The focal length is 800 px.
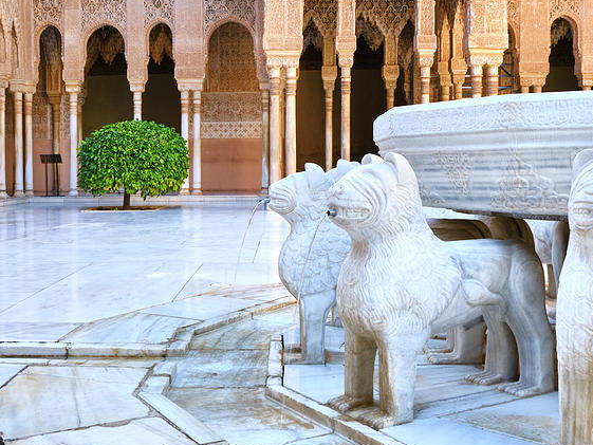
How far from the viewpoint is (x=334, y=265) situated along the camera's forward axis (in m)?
3.43

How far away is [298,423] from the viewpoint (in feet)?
9.01

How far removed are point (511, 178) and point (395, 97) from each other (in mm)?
20330

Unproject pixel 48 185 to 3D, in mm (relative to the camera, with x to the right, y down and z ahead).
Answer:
(-6382, -951, 20338)

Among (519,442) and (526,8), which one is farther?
(526,8)

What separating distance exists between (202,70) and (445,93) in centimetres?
592

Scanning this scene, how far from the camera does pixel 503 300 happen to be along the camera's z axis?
9.40ft

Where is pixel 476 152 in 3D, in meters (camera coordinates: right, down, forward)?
(0.60, -0.23, 2.71)

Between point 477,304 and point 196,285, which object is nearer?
point 477,304

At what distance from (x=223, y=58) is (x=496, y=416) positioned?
18.8 m

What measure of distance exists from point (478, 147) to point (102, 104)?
20.6m

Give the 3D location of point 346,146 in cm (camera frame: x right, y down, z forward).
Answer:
(103, -159, 1679)

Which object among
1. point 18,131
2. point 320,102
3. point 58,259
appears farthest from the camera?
point 320,102

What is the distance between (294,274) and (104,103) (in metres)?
19.8

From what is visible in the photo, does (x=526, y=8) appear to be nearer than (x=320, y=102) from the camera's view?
Yes

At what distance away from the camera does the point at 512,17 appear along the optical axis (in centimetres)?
1784

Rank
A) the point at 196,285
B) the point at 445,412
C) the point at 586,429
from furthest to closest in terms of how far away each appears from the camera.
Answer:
the point at 196,285 > the point at 445,412 > the point at 586,429

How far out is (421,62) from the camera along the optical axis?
16195 millimetres

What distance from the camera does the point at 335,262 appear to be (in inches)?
135

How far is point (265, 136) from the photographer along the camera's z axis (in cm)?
1828

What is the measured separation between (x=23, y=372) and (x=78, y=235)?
6.58 m

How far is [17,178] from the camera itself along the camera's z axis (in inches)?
710

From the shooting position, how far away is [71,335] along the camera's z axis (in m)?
3.88
